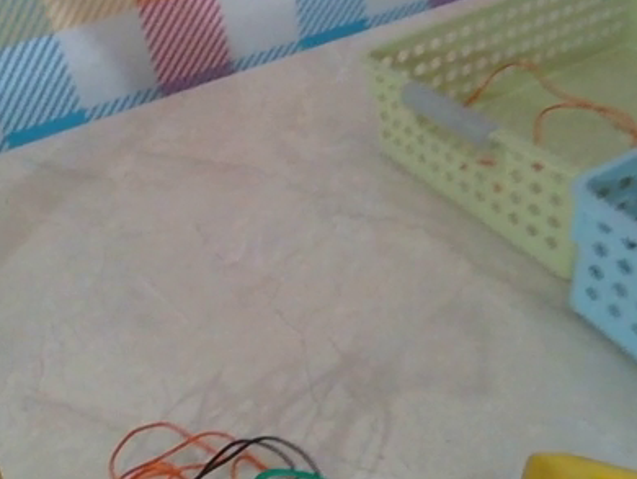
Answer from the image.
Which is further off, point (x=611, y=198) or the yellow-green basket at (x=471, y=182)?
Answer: yellow-green basket at (x=471, y=182)
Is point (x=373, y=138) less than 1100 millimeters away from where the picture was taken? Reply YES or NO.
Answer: YES
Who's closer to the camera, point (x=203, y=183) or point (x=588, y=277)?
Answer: point (x=588, y=277)
